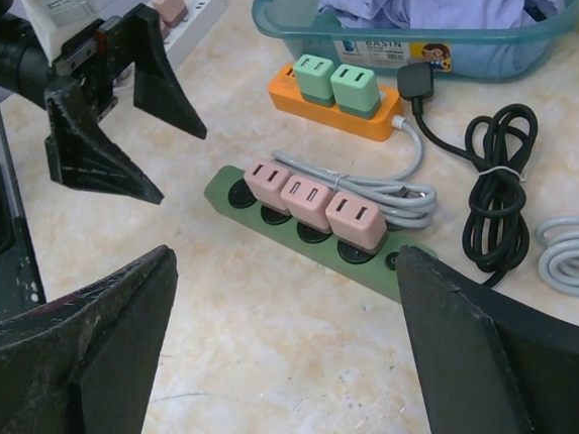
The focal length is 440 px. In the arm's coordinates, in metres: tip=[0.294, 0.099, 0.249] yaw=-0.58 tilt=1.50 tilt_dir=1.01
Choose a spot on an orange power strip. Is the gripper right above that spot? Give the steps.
Orange power strip: pixel (360, 123)
Where the gripper would land: (378, 394)
Gap right in the picture ≈ 0.012 m (as if seen from straight overhead; perspective puts the point's pixel left of the landing spot)
Gap up in the picture ≈ 0.258 m
Picture right, in the arm's axes = (cos(yaw), sin(yaw)) = (cos(-0.58), sin(-0.58)) = (0.836, -0.548)
Picture up, in the arm's axes = (-sin(yaw), cos(yaw)) = (0.548, 0.836)
Move = gap right × picture right + gap up × picture up = 0.012 × (0.836, -0.548) + 0.258 × (0.548, 0.836) = (0.151, 0.209) m
New position = tip + move = (0.294, 0.099) + (0.151, 0.209) = (0.445, 0.308) m
Distance to move = √(0.151² + 0.209²) = 0.258 m
Lined up (within 0.02 m)? 0.258 ≥ 0.02, so no
